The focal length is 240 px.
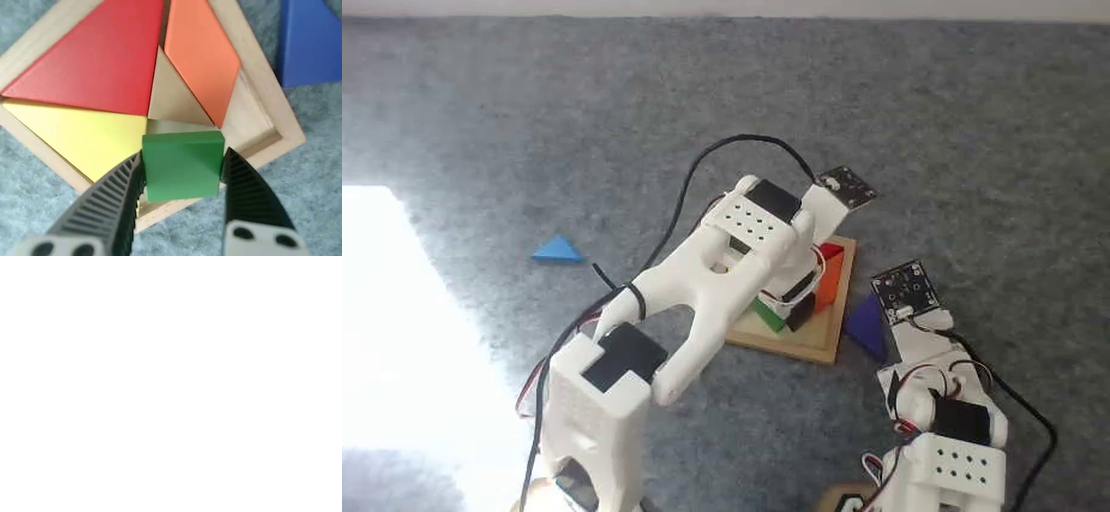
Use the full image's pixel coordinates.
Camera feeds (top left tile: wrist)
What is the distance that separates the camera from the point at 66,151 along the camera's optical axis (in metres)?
0.125

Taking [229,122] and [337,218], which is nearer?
[229,122]

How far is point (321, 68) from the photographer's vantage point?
0.109 metres

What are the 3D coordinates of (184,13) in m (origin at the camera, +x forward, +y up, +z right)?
(0.096, 0.044, 0.008)

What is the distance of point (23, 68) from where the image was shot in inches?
4.17

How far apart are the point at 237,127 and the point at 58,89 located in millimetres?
90

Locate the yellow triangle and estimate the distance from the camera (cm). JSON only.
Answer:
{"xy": [81, 133], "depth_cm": 11.9}

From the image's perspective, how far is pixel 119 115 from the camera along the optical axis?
0.115 meters

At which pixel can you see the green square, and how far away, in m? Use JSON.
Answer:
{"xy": [183, 166], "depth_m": 0.111}

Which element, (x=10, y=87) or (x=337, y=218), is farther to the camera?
(x=337, y=218)

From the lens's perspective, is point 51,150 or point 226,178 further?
point 51,150

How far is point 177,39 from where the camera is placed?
10.1 centimetres

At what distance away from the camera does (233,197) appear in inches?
3.55

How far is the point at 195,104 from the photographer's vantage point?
0.115 metres

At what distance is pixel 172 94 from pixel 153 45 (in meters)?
0.024

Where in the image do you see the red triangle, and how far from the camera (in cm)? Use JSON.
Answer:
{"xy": [102, 59], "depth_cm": 10.3}

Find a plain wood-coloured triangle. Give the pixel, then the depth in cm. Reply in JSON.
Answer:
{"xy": [173, 90], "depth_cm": 11.1}

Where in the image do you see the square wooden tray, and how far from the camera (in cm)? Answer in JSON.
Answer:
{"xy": [267, 88], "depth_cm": 11.2}

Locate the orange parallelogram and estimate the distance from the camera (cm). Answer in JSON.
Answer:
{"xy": [200, 53], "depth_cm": 10.4}

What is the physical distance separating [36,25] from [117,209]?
0.258ft

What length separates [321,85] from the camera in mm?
115

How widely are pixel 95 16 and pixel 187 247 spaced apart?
0.158 meters

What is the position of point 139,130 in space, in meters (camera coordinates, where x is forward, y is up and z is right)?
(0.119, -0.003, -0.013)
